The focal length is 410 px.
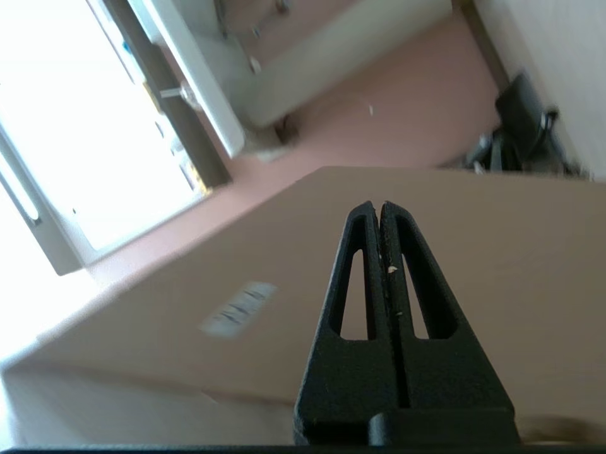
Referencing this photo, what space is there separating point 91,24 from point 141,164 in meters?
0.56

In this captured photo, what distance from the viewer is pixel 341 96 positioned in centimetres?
143.4

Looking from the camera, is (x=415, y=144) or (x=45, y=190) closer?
(x=415, y=144)

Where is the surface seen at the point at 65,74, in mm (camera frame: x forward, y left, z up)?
(1763, 962, 626)

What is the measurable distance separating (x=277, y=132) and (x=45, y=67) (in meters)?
1.05

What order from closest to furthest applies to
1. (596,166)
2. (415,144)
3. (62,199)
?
1. (596,166)
2. (415,144)
3. (62,199)

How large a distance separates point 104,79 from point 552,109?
1.64 m

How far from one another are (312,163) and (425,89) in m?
0.48

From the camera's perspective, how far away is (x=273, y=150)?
1409mm

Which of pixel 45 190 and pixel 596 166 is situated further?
pixel 45 190

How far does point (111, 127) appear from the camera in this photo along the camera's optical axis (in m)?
1.76

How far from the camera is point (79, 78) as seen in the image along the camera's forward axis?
175.3 cm

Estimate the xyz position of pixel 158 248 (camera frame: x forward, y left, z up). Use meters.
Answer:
(1.818, 0.612, -0.091)

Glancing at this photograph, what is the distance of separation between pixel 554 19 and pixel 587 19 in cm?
13.1

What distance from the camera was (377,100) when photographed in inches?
55.28

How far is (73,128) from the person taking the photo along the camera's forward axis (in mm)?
1811

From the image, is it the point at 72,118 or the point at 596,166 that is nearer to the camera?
the point at 596,166

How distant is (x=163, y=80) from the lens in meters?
1.59

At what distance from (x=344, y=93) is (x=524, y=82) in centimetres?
59.4

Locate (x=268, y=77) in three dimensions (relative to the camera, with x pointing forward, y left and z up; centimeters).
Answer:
(124.1, 10.0, 44.9)

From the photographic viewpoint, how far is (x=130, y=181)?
179.3cm

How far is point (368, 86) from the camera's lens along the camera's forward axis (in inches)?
55.11

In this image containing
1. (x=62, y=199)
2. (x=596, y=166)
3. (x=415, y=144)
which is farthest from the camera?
(x=62, y=199)
